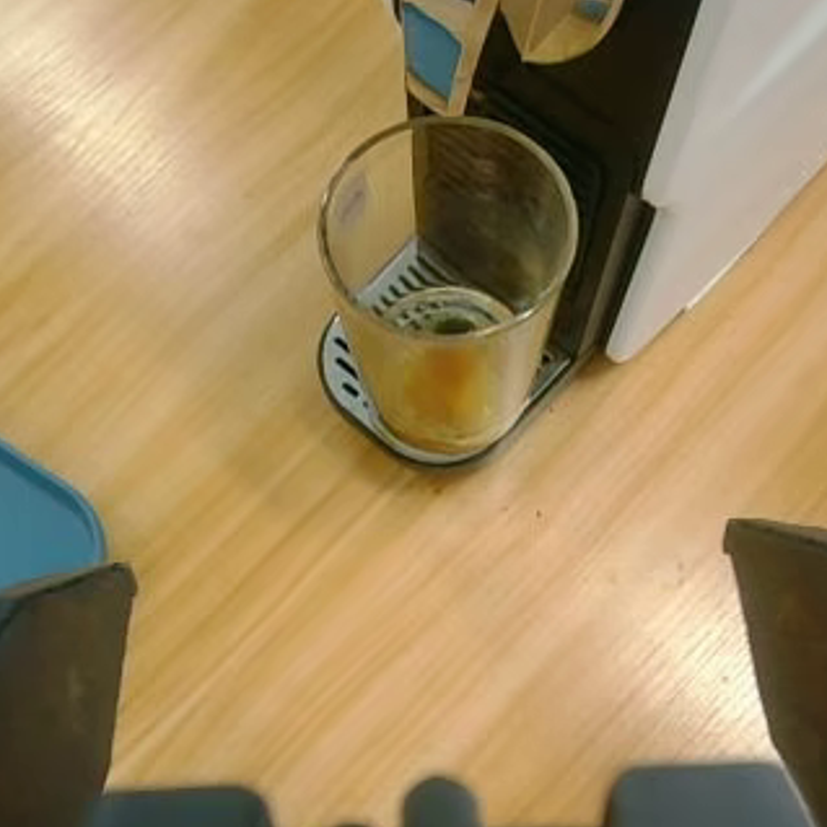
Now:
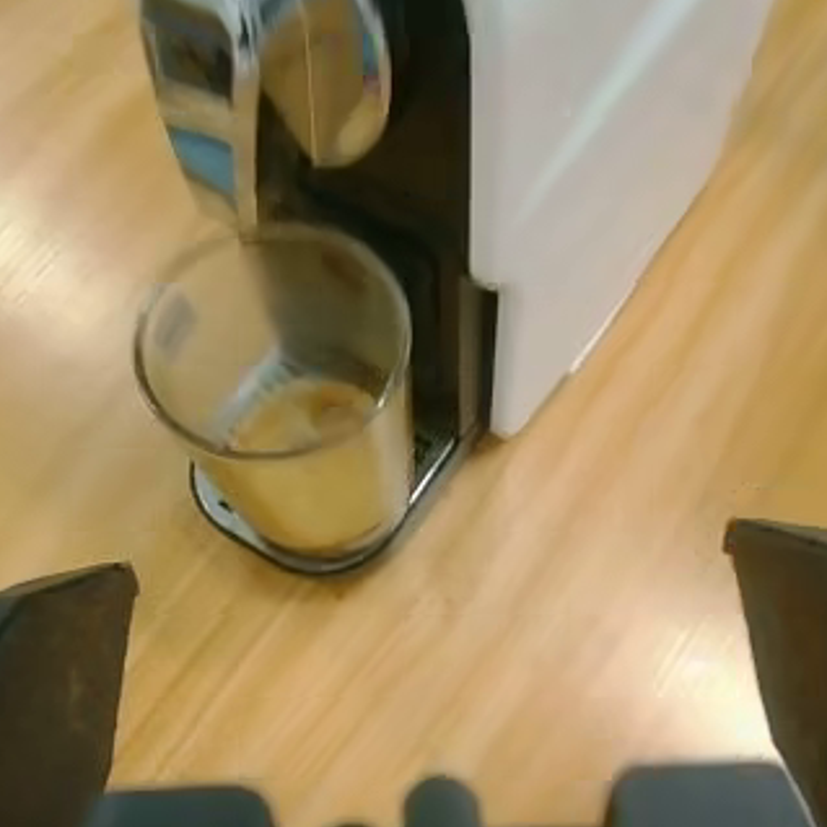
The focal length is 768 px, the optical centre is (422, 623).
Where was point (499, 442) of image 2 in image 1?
[610, 365]
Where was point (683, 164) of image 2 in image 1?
out of view
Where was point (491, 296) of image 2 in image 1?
[646, 219]
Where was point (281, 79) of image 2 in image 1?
out of view
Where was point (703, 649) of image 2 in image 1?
hidden
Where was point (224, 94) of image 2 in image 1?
out of view
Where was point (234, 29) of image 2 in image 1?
out of view
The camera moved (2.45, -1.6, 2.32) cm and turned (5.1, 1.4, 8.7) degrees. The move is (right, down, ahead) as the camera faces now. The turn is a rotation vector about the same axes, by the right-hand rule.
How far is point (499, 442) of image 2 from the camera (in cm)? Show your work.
In image 1: (610, 365)
Lens distortion: small
Without the rotation = (610, 365) rotated by (-5.1, -1.4, -8.7) degrees = (551, 417)
Disparity in x = 551 - 499 = 52 px
Pixels from centre = 551 - 422 = 129 px
Depth = (focal length * move right - pixels from centre * move ahead) / disparity = (768 * 2.45 - 129 * 2.32) / 52 = (1881.6 - 299.28) / 52 = 1582.32 / 52 = 30.4 cm
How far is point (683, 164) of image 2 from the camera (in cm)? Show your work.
In image 1: out of view, so can't triangulate
Depth ~ 29.1 cm
